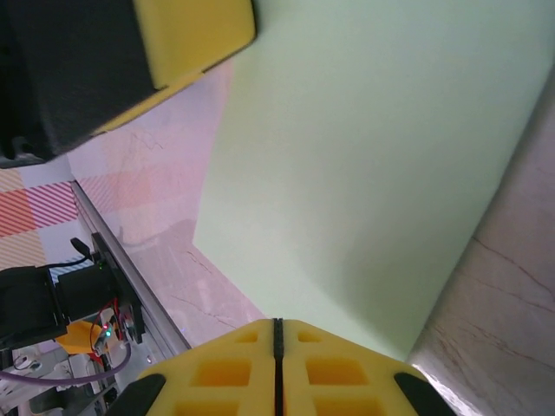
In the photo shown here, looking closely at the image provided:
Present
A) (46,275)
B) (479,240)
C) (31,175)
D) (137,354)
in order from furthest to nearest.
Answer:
1. (31,175)
2. (137,354)
3. (46,275)
4. (479,240)

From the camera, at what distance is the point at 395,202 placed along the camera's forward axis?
8.5cm

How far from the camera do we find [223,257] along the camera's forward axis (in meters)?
0.175

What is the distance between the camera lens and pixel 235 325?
0.603ft

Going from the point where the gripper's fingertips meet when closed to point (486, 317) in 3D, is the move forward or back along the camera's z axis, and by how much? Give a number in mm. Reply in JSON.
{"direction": "back", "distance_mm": 20}

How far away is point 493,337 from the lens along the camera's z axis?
73 millimetres

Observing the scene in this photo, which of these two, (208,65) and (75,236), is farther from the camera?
(75,236)

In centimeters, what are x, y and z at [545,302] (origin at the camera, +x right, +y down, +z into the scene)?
(5.1, 1.8, 6.4)

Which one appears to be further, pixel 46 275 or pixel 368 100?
pixel 46 275

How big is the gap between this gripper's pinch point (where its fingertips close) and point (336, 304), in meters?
0.028

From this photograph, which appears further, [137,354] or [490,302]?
[137,354]

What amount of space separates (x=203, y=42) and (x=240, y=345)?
0.080 meters

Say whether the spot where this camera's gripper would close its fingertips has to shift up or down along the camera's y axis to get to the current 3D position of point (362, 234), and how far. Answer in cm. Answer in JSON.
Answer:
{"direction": "up", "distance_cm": 2.8}

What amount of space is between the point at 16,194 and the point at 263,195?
678mm

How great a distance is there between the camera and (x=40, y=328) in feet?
1.229

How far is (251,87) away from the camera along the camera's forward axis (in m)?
0.121

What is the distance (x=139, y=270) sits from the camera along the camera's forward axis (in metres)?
0.347

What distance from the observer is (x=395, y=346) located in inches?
3.80

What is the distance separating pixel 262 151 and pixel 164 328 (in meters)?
0.262

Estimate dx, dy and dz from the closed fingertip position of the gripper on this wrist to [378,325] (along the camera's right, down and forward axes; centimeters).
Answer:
(2.9, -0.1, 0.7)

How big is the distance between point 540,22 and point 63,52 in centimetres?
10.0

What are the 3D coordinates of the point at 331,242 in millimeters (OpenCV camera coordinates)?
(18, 10, 107)

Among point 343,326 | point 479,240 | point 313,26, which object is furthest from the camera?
point 343,326

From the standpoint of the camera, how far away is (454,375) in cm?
8.3

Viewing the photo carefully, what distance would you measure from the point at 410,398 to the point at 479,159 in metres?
0.046

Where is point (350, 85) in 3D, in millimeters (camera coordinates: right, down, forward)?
(20, -32, 87)
